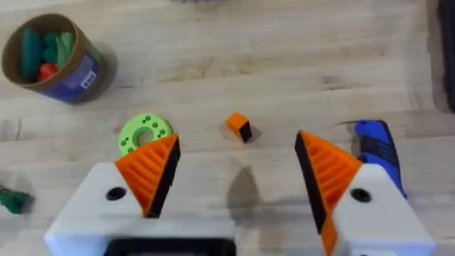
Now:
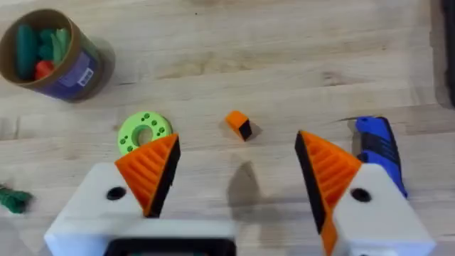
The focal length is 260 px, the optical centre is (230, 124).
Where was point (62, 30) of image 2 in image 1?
[67, 35]
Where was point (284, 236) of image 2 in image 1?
[284, 239]
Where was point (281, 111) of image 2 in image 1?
[281, 114]
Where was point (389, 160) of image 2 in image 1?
[388, 162]
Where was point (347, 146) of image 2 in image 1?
[346, 148]
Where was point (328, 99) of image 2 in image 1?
[328, 103]
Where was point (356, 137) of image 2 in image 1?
[355, 140]
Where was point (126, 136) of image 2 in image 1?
[127, 138]
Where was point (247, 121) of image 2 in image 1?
[247, 123]
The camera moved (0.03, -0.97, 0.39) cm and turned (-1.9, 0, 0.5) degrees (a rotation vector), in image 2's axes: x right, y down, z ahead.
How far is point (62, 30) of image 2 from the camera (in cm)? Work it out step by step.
Match in image 1: (67, 35)
Lens distortion: small
With the camera's turn undone = (67, 35) rotated by (1.9, 0, -0.5) degrees = (64, 27)
Shift in y = 27 - 30 = -3 px, too small to triangulate
Depth by eye ≈ 41.2 cm
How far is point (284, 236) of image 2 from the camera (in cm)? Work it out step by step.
Match in image 1: (284, 239)
Lens distortion: small
With the camera's turn undone = (284, 239) rotated by (1.9, 0, -0.5) degrees = (284, 228)
Shift in y = 228 - 236 = -8 px, too small to triangulate
Depth by eye ≈ 37.6 cm
